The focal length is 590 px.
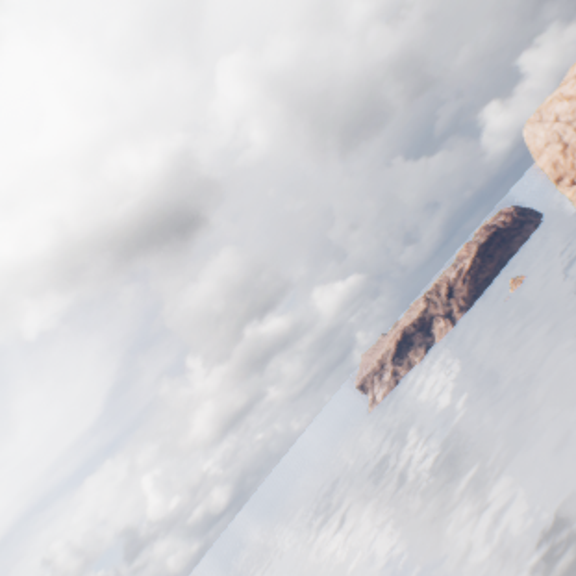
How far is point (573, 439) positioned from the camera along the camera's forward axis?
265 feet

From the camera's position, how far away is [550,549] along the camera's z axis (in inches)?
2633

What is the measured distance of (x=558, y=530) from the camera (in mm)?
68319

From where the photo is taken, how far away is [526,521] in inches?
2972

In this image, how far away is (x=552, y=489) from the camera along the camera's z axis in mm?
75831

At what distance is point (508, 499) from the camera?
276 ft

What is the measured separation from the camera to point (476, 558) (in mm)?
79221

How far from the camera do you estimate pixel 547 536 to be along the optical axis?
6933 centimetres
